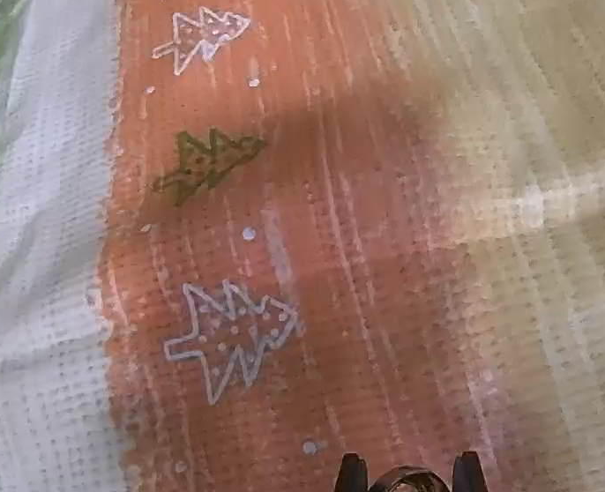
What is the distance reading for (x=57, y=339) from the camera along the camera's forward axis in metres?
0.170

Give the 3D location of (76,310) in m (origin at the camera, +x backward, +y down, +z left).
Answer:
(-0.173, 0.019, 0.078)

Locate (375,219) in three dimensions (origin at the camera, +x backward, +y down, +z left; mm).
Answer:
(-163, -8, -22)

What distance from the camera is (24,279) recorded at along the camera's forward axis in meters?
0.185

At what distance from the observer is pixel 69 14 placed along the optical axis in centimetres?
25.2

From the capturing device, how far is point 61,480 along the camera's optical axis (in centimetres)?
15.1

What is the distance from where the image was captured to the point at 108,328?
16.8 cm

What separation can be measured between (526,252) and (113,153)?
0.503ft

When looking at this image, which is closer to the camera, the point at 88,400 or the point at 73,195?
the point at 88,400

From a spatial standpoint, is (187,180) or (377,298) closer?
(377,298)

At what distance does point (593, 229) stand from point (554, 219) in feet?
0.042

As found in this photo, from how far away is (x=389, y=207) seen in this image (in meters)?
0.163

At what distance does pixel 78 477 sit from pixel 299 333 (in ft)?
0.280

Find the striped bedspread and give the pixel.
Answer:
(487, 181)

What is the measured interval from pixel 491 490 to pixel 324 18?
18.1cm

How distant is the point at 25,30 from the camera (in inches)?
10.23

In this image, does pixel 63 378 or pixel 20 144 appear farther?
pixel 20 144

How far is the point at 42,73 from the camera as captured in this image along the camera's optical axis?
23.7 centimetres
